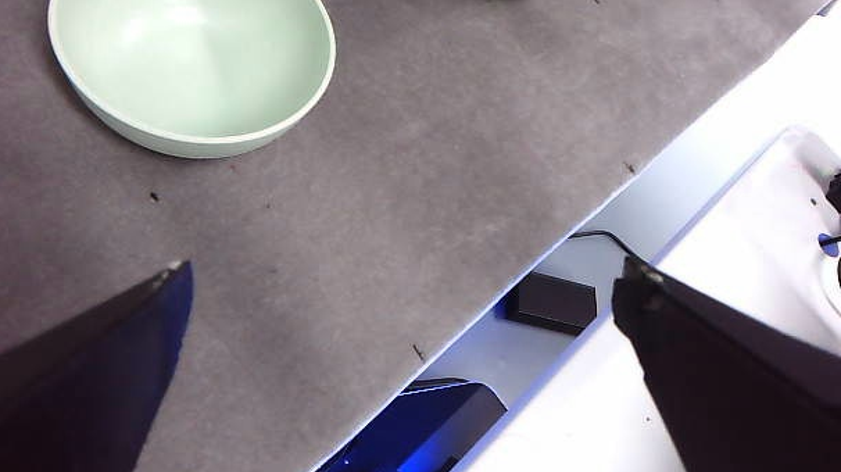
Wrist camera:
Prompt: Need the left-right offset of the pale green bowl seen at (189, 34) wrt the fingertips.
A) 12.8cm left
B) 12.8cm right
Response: A) 12.8cm left

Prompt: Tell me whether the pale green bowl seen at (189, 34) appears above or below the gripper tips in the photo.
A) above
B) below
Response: A) above

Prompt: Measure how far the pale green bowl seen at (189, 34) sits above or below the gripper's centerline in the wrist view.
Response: 0.8cm up.

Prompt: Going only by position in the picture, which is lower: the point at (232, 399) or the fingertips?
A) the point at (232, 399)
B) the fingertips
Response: A) the point at (232, 399)

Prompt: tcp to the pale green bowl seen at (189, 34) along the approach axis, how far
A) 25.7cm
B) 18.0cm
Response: A) 25.7cm

